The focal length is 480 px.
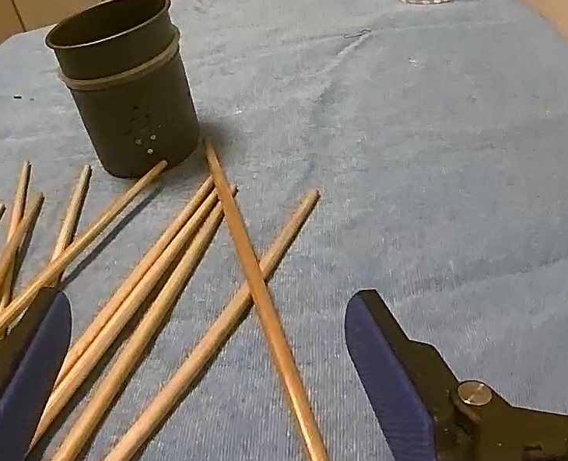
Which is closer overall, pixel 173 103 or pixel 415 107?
pixel 173 103

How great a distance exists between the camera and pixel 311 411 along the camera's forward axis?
6.86 inches

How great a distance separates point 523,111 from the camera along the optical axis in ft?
0.968

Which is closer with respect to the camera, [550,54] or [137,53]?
[137,53]

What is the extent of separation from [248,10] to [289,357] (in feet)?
1.400

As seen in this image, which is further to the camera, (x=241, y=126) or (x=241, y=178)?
(x=241, y=126)

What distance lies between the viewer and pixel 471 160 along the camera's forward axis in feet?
0.885

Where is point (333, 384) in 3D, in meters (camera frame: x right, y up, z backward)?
(0.021, -0.063, -0.188)

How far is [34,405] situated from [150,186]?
0.225 m

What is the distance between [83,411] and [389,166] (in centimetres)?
20.8

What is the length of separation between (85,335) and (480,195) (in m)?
0.215

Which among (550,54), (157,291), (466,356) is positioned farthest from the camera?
(550,54)

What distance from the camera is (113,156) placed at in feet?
0.962

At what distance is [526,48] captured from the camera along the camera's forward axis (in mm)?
355

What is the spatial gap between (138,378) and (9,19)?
1.692 m

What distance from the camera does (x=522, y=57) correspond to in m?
0.346

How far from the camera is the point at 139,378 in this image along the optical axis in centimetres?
19.9

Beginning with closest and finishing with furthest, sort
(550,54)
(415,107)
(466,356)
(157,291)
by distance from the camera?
1. (466,356)
2. (157,291)
3. (415,107)
4. (550,54)

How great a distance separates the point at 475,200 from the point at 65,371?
22.2 centimetres

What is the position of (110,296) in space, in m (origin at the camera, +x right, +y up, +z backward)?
(-0.088, -0.036, -0.234)

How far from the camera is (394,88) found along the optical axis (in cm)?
33.6

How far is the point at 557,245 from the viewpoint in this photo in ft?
0.708

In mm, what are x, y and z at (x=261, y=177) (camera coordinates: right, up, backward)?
(-13, 32, -286)
